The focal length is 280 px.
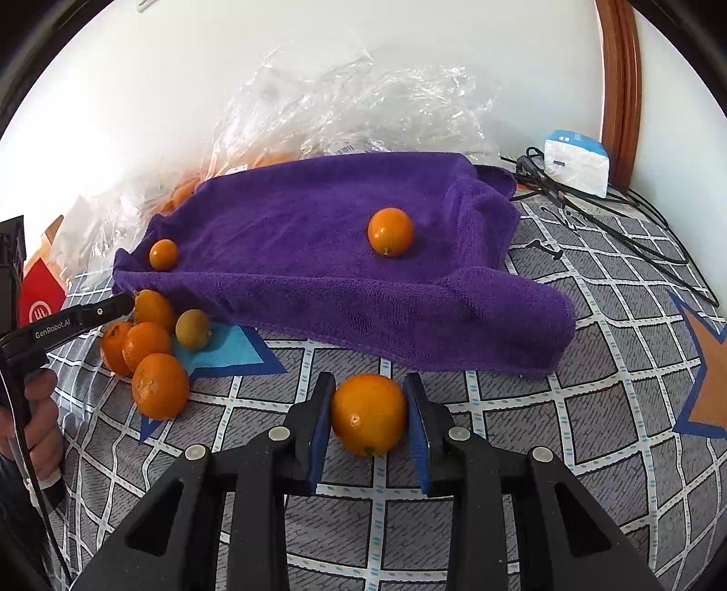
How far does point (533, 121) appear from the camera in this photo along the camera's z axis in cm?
32.3

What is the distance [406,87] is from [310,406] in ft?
1.191

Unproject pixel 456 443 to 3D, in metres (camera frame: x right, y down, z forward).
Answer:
(0.025, 0.038, 0.070)

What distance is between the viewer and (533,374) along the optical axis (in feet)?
0.384

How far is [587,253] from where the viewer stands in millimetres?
170

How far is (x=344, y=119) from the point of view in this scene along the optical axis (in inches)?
12.52

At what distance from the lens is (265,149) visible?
34.8 cm

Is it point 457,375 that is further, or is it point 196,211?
point 196,211

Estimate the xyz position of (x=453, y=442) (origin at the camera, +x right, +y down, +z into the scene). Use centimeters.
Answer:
(2.4, 3.8, 7.1)

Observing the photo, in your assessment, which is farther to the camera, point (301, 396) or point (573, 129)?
point (573, 129)

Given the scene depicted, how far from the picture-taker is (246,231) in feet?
0.821

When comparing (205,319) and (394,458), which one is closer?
(394,458)

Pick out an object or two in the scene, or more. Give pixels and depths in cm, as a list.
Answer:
- round orange [368,414]: 9.1 cm

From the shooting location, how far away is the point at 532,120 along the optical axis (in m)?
0.323

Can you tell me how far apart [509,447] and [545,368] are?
1.71 inches

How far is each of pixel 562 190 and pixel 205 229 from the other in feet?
1.393

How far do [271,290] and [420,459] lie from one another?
0.364 ft

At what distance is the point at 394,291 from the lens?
12.4 cm
